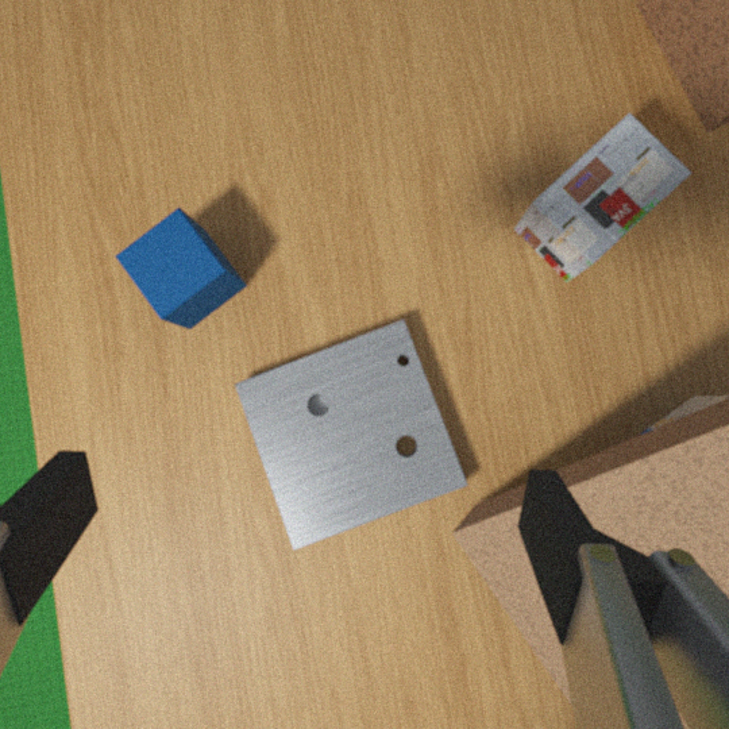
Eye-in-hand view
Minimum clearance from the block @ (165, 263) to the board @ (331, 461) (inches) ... 2
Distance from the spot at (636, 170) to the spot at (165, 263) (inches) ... 10
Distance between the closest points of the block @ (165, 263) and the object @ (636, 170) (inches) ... 7
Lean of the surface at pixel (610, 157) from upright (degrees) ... 90
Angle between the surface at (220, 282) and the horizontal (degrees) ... 89
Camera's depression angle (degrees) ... 85
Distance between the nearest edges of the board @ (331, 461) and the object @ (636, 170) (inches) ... 4
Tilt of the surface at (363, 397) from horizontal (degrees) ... 0
